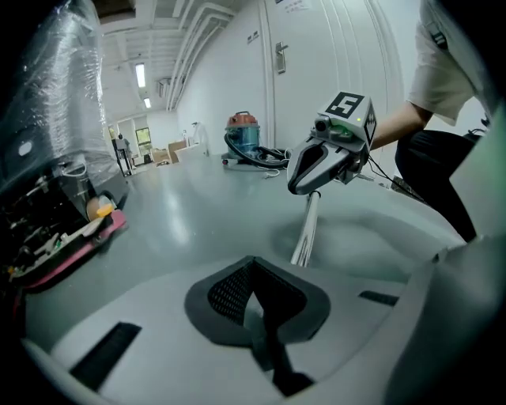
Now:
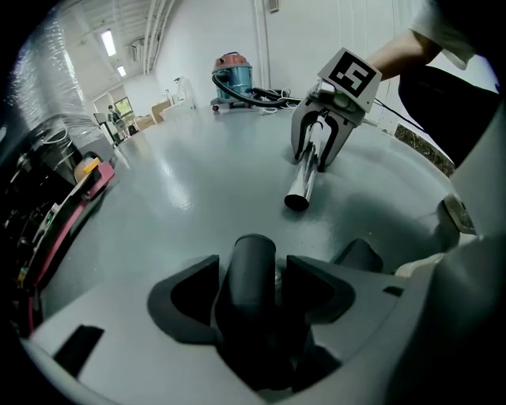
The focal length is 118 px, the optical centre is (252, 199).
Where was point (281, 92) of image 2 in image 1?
[284, 152]
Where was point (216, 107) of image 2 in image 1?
[226, 161]
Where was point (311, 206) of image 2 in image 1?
hidden
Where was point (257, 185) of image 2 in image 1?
hidden
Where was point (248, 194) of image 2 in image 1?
hidden
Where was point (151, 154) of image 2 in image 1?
[162, 207]
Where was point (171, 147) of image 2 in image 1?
[181, 206]
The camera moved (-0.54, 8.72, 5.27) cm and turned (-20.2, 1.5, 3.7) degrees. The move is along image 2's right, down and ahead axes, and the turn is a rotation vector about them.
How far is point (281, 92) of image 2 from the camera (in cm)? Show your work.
Match in image 1: (284, 152)
Lens distortion: too large to triangulate
Estimated depth ≈ 70.5 cm
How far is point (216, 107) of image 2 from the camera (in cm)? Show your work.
Match in image 1: (226, 161)
Lens distortion: too large to triangulate
Estimated depth ≈ 84.2 cm
